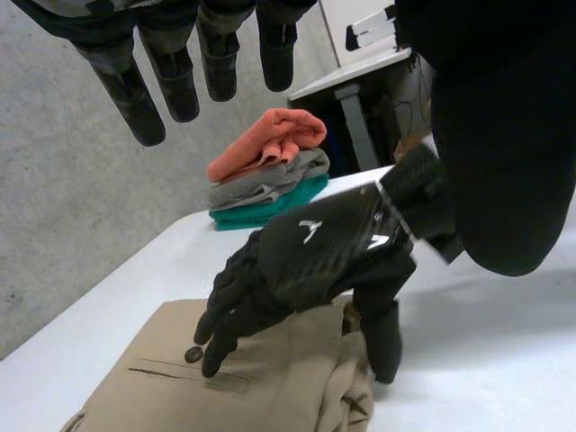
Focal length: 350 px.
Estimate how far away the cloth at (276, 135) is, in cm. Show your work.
Physical size ≈ 19.0 cm
Edge pixels: (223, 152), (321, 122)
Apparent size = √((321 - 223)² + (152 - 122)²) = 102 px
Distance = focal length × physical size / apparent size = 350 × 19.0 / 102 = 65.2 cm
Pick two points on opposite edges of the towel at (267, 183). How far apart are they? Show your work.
Physical size ≈ 25.7 cm
Edge pixels: (210, 207), (328, 160)
Apparent size = √((328 - 210)² + (207 - 160)²) = 127 px
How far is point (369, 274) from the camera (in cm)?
21.7
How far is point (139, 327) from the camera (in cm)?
49.5
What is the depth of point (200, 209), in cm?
105.9
